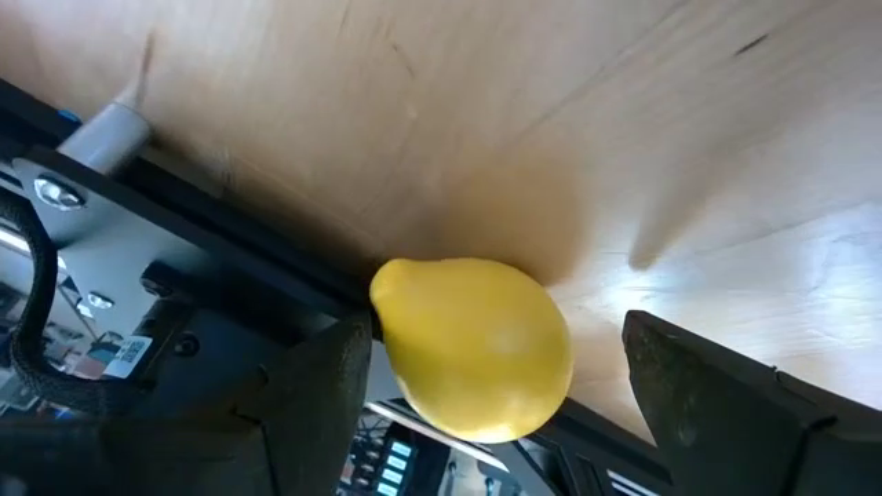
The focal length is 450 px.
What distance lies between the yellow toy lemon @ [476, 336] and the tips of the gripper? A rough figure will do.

About 1 cm straight-line.

